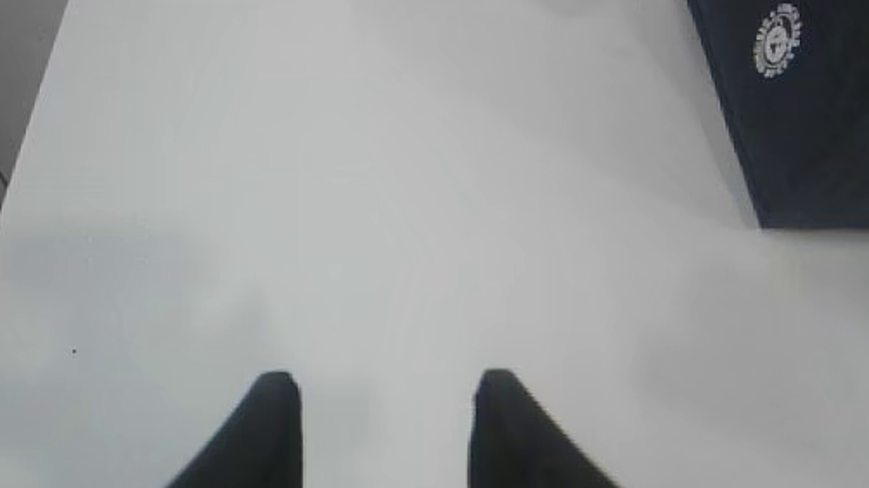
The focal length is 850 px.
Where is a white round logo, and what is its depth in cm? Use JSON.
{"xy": [776, 38], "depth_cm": 35.5}
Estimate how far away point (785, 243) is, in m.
0.370
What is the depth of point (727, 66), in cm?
40.1
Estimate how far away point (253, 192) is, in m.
0.407
